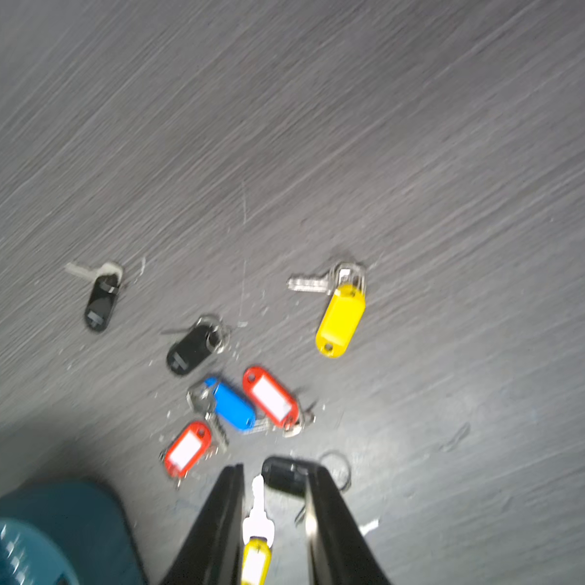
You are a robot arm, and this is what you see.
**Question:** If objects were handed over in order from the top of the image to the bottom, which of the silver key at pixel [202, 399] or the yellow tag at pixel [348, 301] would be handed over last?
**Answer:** the silver key

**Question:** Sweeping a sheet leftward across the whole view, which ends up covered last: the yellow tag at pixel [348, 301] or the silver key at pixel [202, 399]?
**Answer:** the silver key

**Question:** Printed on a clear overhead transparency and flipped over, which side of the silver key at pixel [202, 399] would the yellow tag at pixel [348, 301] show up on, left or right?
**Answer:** left

